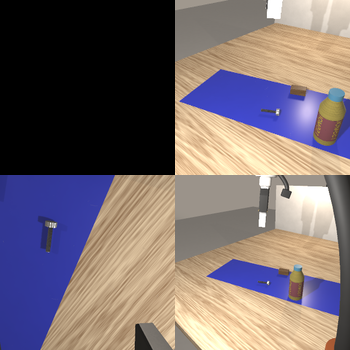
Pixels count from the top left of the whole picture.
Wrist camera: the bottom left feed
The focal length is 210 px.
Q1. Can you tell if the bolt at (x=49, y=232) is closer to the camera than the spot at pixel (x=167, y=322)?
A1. yes

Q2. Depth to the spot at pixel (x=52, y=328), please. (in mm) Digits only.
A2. 422

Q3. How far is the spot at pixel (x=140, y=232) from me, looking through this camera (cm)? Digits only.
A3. 37.3

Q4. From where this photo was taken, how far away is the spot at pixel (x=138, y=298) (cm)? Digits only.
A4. 41.5

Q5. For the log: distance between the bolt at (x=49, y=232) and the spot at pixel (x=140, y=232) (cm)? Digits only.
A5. 15.5

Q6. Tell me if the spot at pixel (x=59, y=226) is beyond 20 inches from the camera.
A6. no

